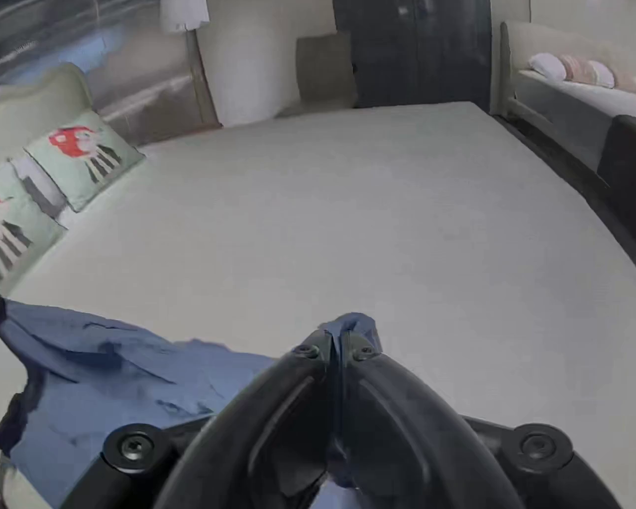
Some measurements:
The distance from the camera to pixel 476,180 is 50.8cm.
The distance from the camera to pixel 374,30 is 186.5cm.
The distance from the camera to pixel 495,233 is 39.2cm.
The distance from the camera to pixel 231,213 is 57.4cm.
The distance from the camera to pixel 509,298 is 30.7cm.
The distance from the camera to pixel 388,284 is 37.1cm.
